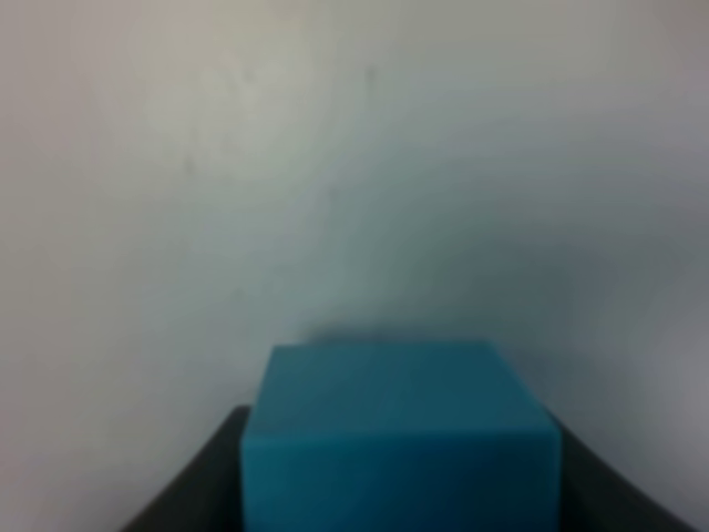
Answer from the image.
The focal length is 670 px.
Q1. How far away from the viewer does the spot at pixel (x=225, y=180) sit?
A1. The spot at pixel (x=225, y=180) is at a depth of 0.139 m.

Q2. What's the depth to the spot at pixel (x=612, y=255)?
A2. The z-distance from the camera to the spot at pixel (x=612, y=255) is 0.145 m.

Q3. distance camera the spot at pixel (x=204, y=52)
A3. The depth of the spot at pixel (x=204, y=52) is 0.134 m.

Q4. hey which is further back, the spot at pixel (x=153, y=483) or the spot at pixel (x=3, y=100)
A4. Looking at the spot at pixel (x=153, y=483) and the spot at pixel (x=3, y=100), the one further back is the spot at pixel (x=3, y=100).

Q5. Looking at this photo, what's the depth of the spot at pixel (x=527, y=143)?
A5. The z-distance from the camera to the spot at pixel (x=527, y=143) is 0.141 m.

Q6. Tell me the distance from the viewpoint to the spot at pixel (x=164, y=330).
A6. The camera sees the spot at pixel (x=164, y=330) at a depth of 0.143 m.

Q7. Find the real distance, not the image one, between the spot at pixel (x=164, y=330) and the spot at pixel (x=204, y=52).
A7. The segment joining the spot at pixel (x=164, y=330) and the spot at pixel (x=204, y=52) has a length of 0.057 m.

